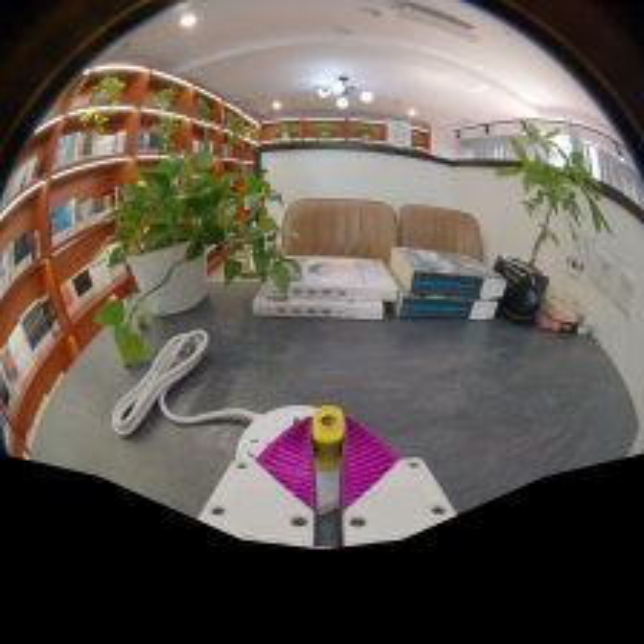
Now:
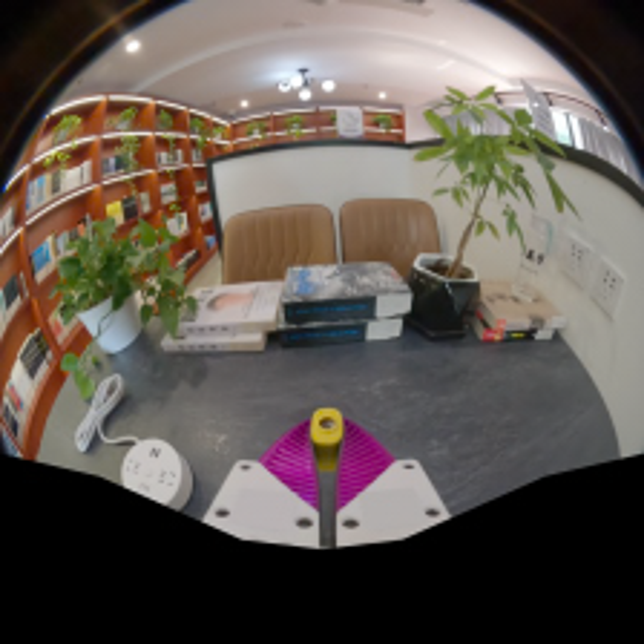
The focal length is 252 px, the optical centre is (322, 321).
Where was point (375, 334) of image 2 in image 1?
[477, 314]
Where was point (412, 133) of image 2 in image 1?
[438, 152]
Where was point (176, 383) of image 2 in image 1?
[286, 347]
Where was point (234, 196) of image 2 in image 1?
[284, 187]
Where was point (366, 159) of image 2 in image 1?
[412, 170]
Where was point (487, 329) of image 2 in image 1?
[549, 319]
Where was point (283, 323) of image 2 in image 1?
[408, 292]
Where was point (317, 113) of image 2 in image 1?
[346, 124]
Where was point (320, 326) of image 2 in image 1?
[439, 299]
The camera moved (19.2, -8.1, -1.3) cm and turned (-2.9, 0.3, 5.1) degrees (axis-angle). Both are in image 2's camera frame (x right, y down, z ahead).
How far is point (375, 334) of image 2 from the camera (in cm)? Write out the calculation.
Match in image 1: (477, 314)
Lens distortion: too large to triangulate
Estimated depth ≈ 41.7 cm
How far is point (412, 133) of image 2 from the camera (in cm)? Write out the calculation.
Match in image 1: (438, 152)
Lens distortion: too large to triangulate
Estimated depth ≈ 333.8 cm
